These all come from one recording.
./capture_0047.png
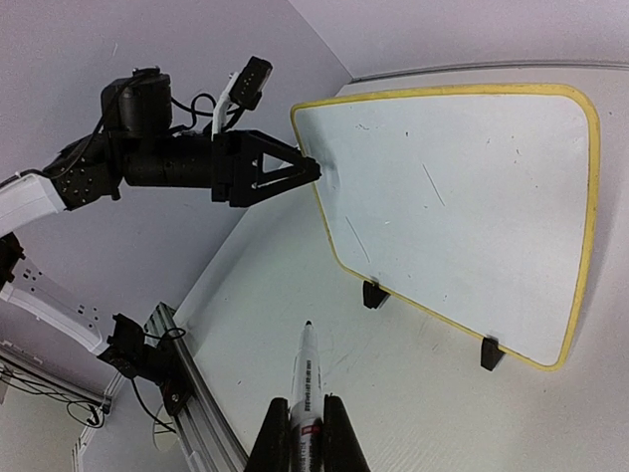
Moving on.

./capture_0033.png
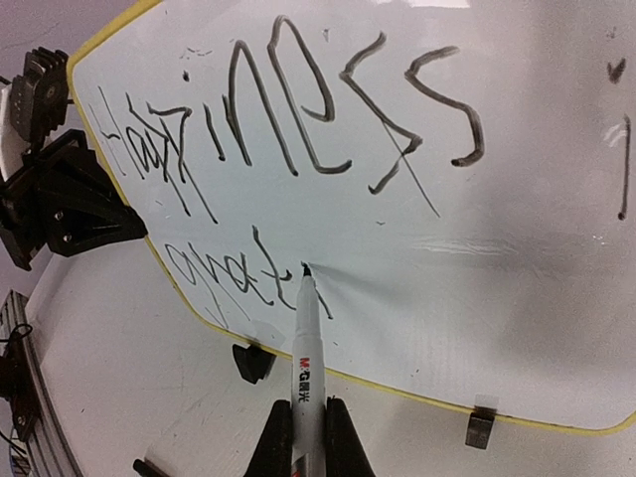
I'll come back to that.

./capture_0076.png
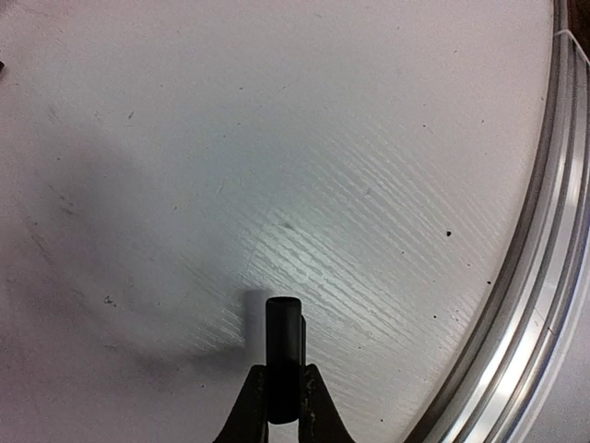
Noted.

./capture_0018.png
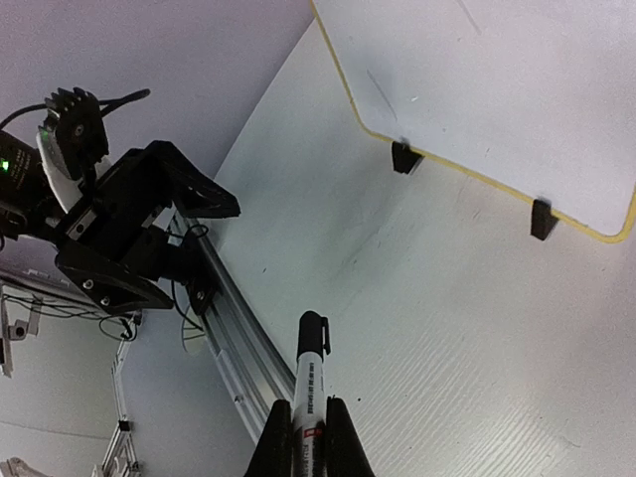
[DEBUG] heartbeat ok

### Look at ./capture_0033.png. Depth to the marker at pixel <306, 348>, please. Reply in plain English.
Looking through the camera, the marker at pixel <306, 348> is about 10.3 cm away.

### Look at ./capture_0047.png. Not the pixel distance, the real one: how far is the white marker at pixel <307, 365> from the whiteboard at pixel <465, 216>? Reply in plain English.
The estimated distance from the whiteboard at pixel <465, 216> to the white marker at pixel <307, 365> is 16.8 cm.

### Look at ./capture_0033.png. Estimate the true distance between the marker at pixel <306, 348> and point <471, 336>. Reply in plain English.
Measured point to point, the marker at pixel <306, 348> and point <471, 336> are 6.6 cm apart.

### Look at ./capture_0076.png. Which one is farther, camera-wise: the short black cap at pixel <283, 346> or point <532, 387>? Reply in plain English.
Between the short black cap at pixel <283, 346> and point <532, 387>, the more distant from the lens is point <532, 387>.

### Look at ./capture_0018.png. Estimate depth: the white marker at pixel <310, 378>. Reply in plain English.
From where the picture was taken, the white marker at pixel <310, 378> is about 11.1 cm away.

